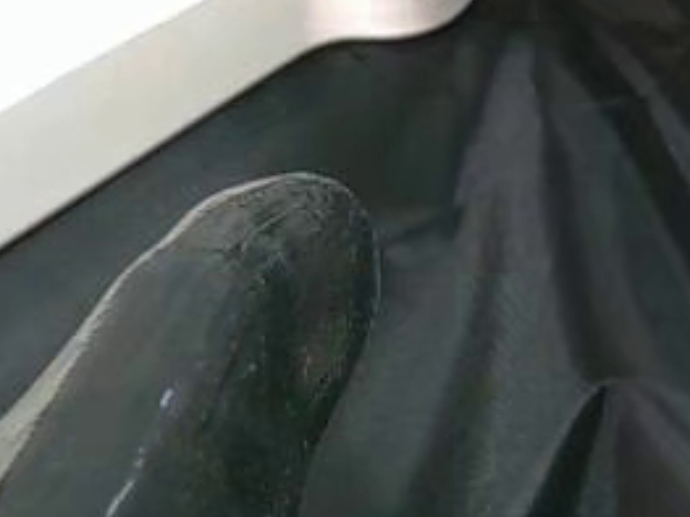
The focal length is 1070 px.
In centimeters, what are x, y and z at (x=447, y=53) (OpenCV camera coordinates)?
(2.3, -4.7, 24.2)

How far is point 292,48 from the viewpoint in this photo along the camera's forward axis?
0.241m

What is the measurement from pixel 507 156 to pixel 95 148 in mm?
82

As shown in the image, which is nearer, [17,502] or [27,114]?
[17,502]

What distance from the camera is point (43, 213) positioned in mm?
221

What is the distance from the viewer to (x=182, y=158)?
0.230m

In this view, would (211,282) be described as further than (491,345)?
No

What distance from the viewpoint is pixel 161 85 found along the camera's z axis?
222 mm

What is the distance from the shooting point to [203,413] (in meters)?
0.068

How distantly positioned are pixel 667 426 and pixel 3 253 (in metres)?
0.130

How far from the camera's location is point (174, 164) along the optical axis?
0.753 feet

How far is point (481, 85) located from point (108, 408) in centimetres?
18.0

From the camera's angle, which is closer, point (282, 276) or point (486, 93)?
point (282, 276)

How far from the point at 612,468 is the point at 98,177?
0.117 m

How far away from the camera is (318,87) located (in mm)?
239

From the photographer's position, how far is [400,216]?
21.5 centimetres

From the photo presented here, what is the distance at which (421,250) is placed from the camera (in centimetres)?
20.9

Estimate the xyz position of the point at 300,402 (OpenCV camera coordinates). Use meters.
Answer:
(-0.003, 0.011, 0.082)

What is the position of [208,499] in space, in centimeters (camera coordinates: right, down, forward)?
(-0.8, 1.4, 6.7)

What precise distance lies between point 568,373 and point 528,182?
1.81 inches

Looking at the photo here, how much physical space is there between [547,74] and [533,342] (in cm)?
7.2
